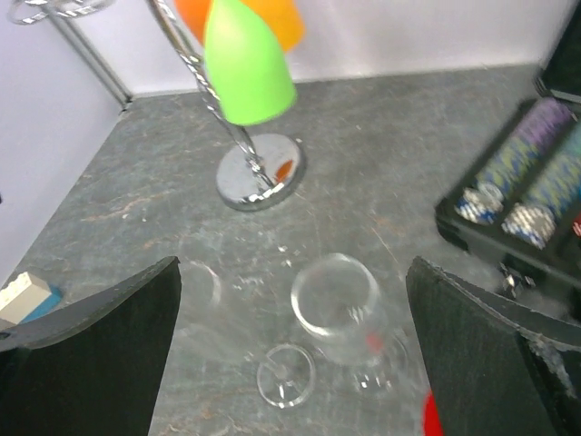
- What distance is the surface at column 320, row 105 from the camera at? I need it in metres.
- roughly 0.674 metres
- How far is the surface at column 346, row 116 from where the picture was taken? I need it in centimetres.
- roughly 63.6 centimetres
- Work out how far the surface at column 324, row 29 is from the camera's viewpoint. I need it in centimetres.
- roughly 66.5 centimetres
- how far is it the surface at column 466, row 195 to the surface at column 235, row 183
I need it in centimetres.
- roughly 33.2 centimetres
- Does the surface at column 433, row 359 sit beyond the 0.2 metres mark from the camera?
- no
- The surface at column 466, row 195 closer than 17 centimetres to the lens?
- no
